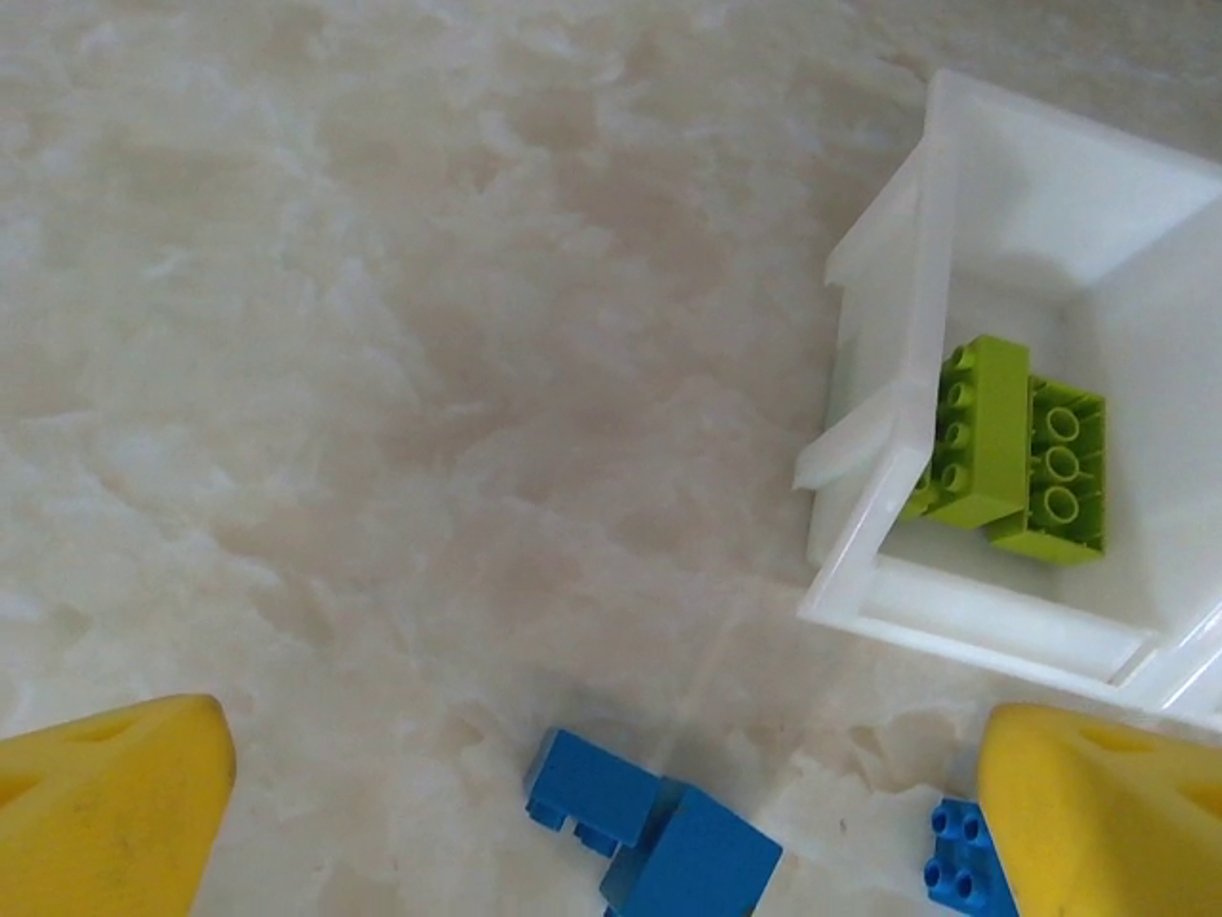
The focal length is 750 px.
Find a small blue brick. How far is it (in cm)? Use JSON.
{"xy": [579, 782], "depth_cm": 20.3}
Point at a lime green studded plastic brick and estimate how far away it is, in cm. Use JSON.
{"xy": [1058, 530], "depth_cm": 27.1}
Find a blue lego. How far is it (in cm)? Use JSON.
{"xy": [965, 879], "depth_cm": 22.5}
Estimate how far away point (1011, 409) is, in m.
0.26
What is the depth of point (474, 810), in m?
0.23
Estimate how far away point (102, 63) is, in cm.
28.5
